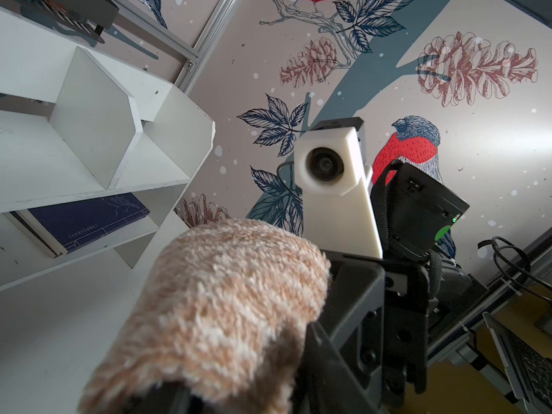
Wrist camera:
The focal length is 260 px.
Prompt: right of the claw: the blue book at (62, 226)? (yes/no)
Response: no

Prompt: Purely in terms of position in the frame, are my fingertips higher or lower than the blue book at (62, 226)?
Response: lower

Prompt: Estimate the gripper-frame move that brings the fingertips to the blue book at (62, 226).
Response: left: 284 mm, then down: 127 mm, then forward: 241 mm

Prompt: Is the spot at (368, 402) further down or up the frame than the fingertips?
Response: down

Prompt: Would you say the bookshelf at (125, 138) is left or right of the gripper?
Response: left

